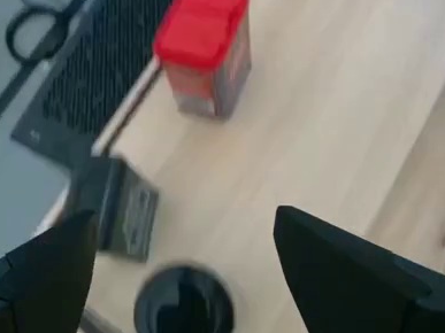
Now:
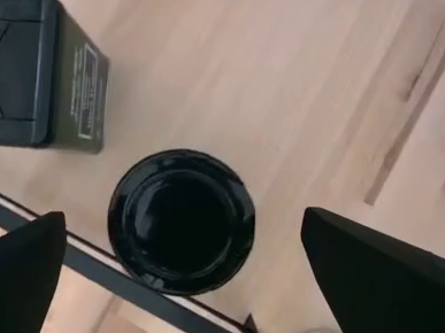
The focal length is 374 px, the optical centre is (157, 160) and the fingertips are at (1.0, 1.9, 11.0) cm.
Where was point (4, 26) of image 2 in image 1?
[85, 177]
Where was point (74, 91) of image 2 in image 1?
[127, 217]
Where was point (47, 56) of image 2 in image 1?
[111, 196]
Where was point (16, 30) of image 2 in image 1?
[92, 180]
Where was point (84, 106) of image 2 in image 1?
[134, 226]
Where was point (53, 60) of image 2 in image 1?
[114, 198]
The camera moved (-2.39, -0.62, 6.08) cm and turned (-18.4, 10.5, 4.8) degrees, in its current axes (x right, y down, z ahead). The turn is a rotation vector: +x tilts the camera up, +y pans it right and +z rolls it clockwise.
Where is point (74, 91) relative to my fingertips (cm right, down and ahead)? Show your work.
In image 1: (127, 217)
Lens distortion: small, but the shift is too small to rely on once the turn is undone
Depth ≈ 15.7 cm
Right of the camera = (x - centre x) × depth / focal length = (74 - 157) × 15.7 / 374 = -3.5 cm
Down from the camera = (y - centre y) × depth / focal length = (91 - 160) × 15.7 / 374 = -2.9 cm
Offset = (right, down, depth) - fingertips = (-3.5, -2.9, 15.7) - (1.0, 1.9, 11.0) = (-4.5, -4.8, 4.7) cm
Would the fingertips close on that exact spot? no
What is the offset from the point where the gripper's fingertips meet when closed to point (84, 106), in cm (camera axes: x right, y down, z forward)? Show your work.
In image 1: (134, 226)
Lens distortion: small
With the camera's turn undone = (134, 226) rotated by (18.4, -10.5, -4.8) degrees = (64, 109)
Parallax in x = 64 - 84 = -20 px
Pixels from centre = 64 - 157 = -93 px
Depth = (focal length × move right - pixels from centre × move ahead) / parallax = (374 × (-2.39) - (-93) × 6.08) / (-20) = (-893.86 - (-565.44)) / (-20) = -328.42 / (-20) = 16.4 cm
Right of the camera = (x - centre x) × depth / focal length = (84 - 157) × 16.4 / 374 = -3.2 cm
Down from the camera = (y - centre y) × depth / focal length = (106 - 160) × 16.4 / 374 = -2.4 cm
Offset = (right, down, depth) - fingertips = (-3.2, -2.4, 16.4) - (1.0, 1.9, 11.0) = (-4.2, -4.3, 5.4) cm
Would the fingertips close on that exact spot? no
